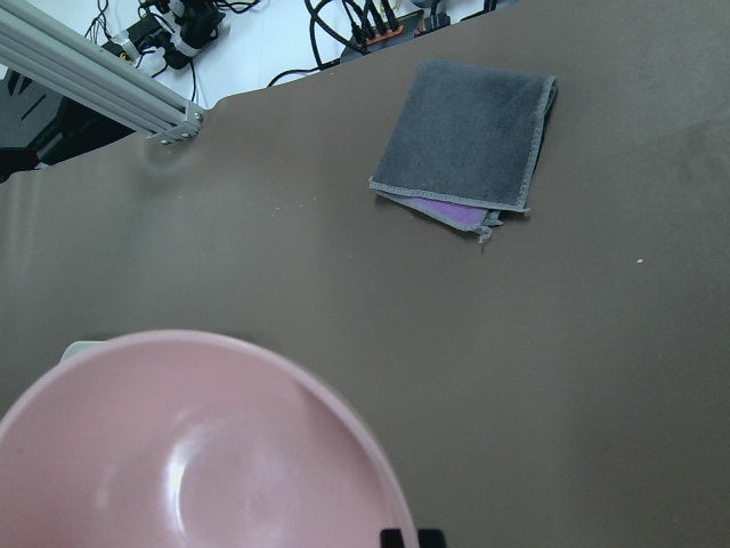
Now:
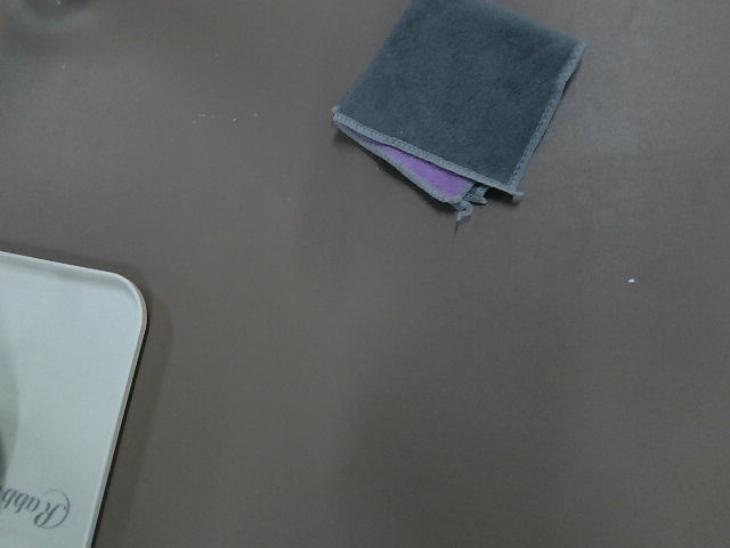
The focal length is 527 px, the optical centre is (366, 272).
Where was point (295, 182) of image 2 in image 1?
[352, 242]
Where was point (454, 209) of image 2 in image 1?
[477, 234]
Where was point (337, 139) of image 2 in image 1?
[377, 202]
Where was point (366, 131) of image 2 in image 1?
[396, 190]
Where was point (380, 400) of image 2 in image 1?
[446, 405]
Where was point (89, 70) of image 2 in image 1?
[196, 195]
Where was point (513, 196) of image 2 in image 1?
[523, 213]
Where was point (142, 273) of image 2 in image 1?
[252, 338]
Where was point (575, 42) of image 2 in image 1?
[544, 78]
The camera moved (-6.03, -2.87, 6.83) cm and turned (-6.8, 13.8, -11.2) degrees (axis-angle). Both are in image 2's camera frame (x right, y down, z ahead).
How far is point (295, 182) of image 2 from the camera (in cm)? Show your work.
In image 1: (352, 242)
Lens distortion: small
With the camera's turn undone = (352, 242) rotated by (6.8, -13.8, 11.2) degrees = (234, 161)
Disparity in x = 234 − 295 = -61 px
Pixels from centre = 234 − 366 = -132 px
Depth = (focal length × move right − pixels from centre × move ahead) ÷ disparity = (527 × (-6.03) − (-132) × 6.83) ÷ (-61) = (-3177.81 − (-901.56)) ÷ (-61) = -2276.25 ÷ (-61) = 37.3 cm
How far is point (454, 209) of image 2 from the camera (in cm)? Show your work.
In image 1: (477, 234)
Lens distortion: small
With the camera's turn undone = (477, 234) rotated by (6.8, -13.8, 11.2) degrees = (361, 182)
Disparity in x = 361 − 454 = -93 px
Pixels from centre = 361 − 366 = -5 px
Depth = (focal length × move right − pixels from centre × move ahead) ÷ disparity = (527 × (-6.03) − (-5) × 6.83) ÷ (-93) = (-3177.81 − (-34.15)) ÷ (-93) = -3143.66 ÷ (-93) = 33.8 cm
